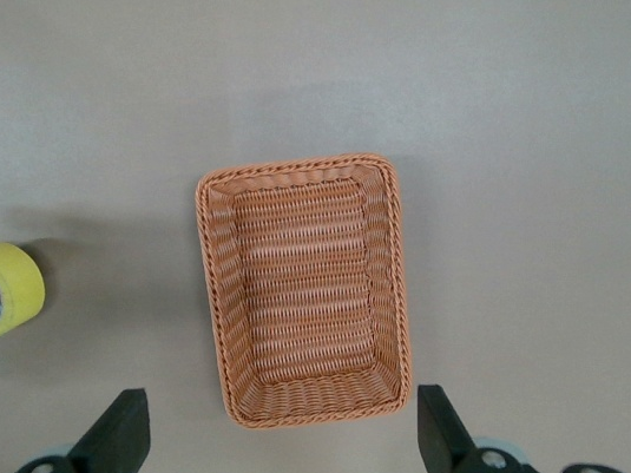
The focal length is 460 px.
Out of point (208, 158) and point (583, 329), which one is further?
point (583, 329)

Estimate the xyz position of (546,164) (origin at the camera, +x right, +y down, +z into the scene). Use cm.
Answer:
(31.0, -9.7, 60.9)

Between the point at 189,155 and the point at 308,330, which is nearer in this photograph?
the point at 189,155

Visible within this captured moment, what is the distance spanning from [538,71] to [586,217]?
20.9cm

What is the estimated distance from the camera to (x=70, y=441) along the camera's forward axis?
66.1 cm

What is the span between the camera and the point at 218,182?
21.80 inches

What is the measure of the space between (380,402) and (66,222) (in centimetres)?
48.4

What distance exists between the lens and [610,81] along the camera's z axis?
1.943 feet

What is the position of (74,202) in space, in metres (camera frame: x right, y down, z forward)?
(-0.323, -0.046, 0.607)

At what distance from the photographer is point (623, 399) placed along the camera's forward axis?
66.8 cm

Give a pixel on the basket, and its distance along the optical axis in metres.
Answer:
[306,291], 0.632 metres

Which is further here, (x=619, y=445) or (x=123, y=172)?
(x=619, y=445)

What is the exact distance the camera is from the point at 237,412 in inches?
23.72

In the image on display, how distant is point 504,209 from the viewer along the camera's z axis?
618 mm

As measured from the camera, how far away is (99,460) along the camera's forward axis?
11.6 cm

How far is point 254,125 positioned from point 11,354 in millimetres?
471

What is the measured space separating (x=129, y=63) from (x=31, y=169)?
19.3 cm

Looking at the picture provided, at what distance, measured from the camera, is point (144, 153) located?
0.598 m
